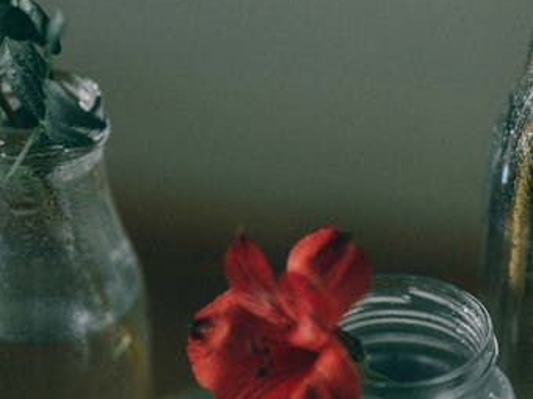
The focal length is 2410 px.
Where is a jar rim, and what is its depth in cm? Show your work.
Position in the image: (416, 313)
Endpoints: (364, 298), (494, 360)
Apparent span = sqrt((494 - 364)**2 + (360 - 298)**2) = 144 px
True span ~ 4.3 cm
Distance from the camera = focal length * true span / apparent span = 2410 * 4.3 / 144 = 72.0 cm
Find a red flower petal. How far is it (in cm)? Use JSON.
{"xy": [242, 362], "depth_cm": 64.7}
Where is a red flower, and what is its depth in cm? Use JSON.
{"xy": [282, 337], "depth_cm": 64.5}
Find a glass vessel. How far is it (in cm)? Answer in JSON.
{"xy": [41, 393], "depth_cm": 76.7}
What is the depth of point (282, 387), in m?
0.644
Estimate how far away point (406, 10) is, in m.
0.943
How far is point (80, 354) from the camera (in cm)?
76.4
